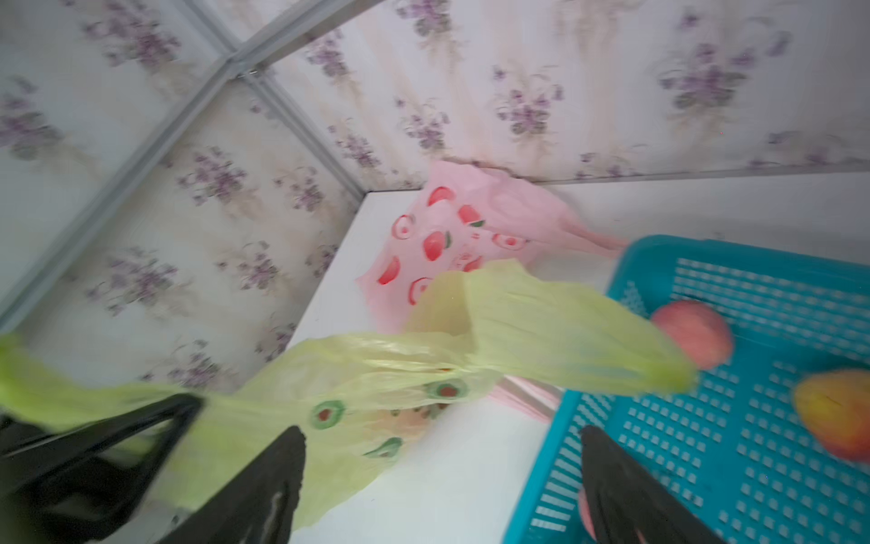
Question: The peach at pixel (690, 322): still ahead of the fingertips after they advance 10 centimeters in the direction they face?
Answer: yep

Question: Before grasping the peach at pixel (690, 322), does the gripper need to go left?
Answer: nope

Question: How far is the blue basket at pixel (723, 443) from my fingertips? Measure in cm.
Answer: Looks like 37.3 centimeters.

